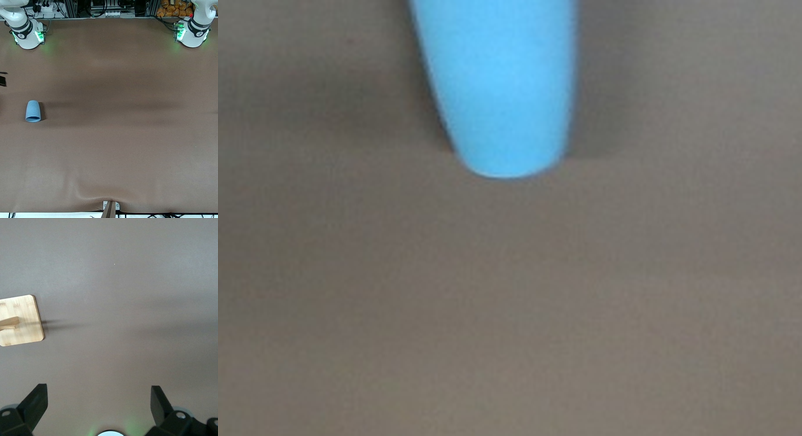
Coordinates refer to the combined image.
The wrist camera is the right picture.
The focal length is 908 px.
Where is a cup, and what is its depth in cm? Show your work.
Location: (497, 55)
Opposite edges: (422, 55), (576, 55)
Size in the image = 576 - 422 = 154 px
Physical size ≈ 7.4 cm
Depth = focal length · physical size / size in the image = 908 · 7.4 / 154 = 43.6 cm
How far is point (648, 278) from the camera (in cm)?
52.9
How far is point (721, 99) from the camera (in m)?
0.479
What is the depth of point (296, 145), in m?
0.504
